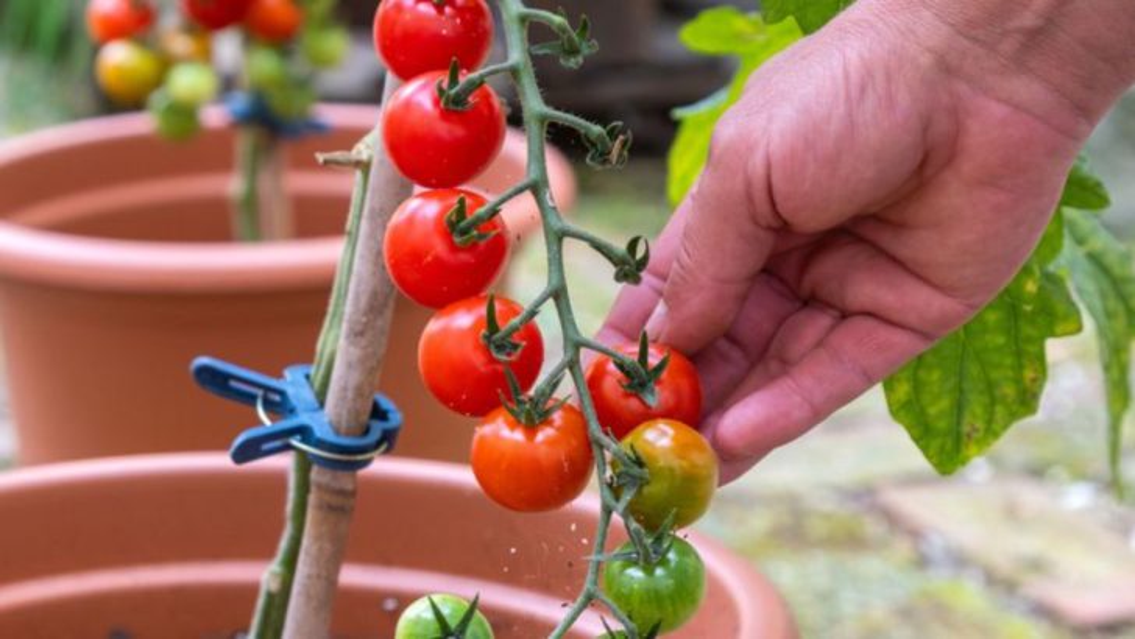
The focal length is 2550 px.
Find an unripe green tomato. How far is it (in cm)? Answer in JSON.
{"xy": [658, 588], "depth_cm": 56.4}
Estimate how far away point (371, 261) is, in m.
0.68
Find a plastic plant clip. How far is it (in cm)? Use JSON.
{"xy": [297, 416], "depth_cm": 70.2}
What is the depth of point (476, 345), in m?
0.59
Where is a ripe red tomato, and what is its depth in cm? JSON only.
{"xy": [473, 357], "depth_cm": 58.9}
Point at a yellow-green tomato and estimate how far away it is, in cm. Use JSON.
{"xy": [672, 473], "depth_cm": 57.1}
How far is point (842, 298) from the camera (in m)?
0.72
